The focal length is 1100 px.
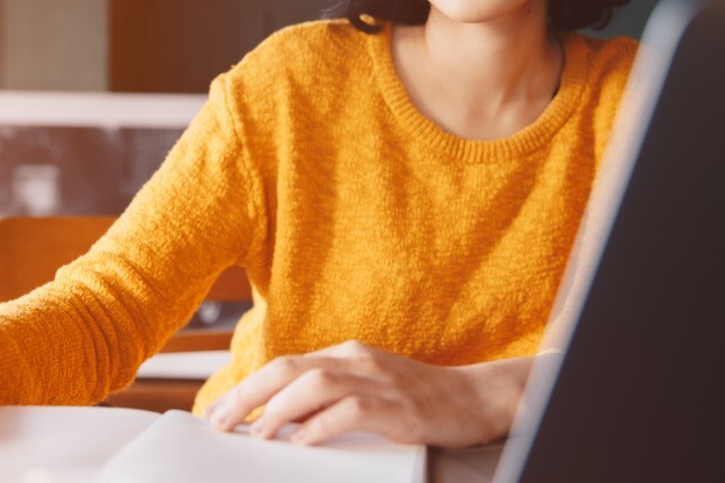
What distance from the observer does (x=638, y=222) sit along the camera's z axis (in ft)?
1.13

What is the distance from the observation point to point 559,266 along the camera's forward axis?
1191 millimetres

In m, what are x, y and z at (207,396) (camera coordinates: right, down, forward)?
(-0.17, 0.17, 1.23)

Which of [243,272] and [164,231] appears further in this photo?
[243,272]

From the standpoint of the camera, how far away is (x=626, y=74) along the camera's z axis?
1233 mm

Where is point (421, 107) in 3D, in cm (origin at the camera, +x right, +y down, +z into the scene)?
(6, -14, 120)

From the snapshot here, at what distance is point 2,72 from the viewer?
266cm

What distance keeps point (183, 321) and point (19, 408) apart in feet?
1.34

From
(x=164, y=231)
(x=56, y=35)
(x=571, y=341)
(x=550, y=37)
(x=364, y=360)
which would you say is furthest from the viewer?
(x=56, y=35)

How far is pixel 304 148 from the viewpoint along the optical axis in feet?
3.79

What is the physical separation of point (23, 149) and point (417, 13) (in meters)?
1.48

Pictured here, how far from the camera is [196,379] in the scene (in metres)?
2.24

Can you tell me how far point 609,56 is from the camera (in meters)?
1.25

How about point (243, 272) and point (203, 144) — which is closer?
point (203, 144)

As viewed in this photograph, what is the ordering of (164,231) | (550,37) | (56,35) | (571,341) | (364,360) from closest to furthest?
(571,341)
(364,360)
(164,231)
(550,37)
(56,35)

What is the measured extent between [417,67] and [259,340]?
0.35m

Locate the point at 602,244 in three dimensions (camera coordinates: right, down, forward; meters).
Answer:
(0.07, 0.00, 0.34)

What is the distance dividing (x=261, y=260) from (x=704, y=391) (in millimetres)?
847

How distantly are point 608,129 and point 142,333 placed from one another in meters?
0.55

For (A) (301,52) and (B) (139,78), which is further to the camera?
(B) (139,78)

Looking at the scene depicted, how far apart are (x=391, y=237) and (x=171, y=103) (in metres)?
1.46

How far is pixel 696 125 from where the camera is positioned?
1.09 ft

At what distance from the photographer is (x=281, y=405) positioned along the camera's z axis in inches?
25.2
